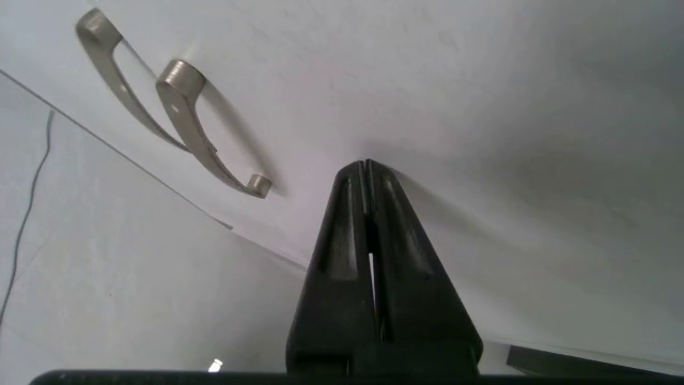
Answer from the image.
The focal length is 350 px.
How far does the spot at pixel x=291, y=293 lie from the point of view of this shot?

89.7 cm

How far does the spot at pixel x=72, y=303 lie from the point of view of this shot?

90.1 cm

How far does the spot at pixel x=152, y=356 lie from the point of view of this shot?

85.4 cm

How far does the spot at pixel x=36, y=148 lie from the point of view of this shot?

99.7 cm

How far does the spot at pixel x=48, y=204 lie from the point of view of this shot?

94.3 cm

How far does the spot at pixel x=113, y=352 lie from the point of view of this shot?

86.1 cm

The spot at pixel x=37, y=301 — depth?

91.0 cm

